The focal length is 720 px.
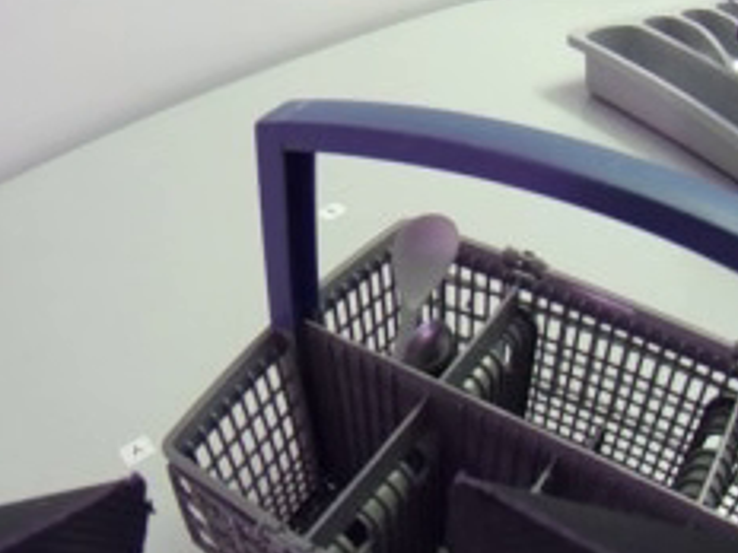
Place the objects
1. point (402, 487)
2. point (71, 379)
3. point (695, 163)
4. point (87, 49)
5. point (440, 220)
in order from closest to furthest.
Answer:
point (402, 487)
point (440, 220)
point (71, 379)
point (695, 163)
point (87, 49)

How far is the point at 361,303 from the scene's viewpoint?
11.98 inches

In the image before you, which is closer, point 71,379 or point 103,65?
point 71,379

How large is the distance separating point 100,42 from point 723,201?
61.6 centimetres

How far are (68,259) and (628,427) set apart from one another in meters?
0.408

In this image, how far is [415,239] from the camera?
29.4 centimetres

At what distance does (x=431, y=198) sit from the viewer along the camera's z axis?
532 mm

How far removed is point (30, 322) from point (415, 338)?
0.307 m

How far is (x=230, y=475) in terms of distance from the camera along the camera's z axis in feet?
0.863

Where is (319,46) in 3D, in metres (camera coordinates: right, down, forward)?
(-0.052, -0.261, 0.784)

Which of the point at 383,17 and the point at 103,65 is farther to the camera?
the point at 383,17

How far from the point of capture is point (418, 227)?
0.291 meters

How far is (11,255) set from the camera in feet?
1.698

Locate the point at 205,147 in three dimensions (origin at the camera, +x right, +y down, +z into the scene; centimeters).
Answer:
(-14.2, -11.5, 61.7)

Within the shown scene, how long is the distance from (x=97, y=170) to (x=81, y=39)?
12.9 cm

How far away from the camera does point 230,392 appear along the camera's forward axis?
0.251 metres

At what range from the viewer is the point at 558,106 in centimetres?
63.5
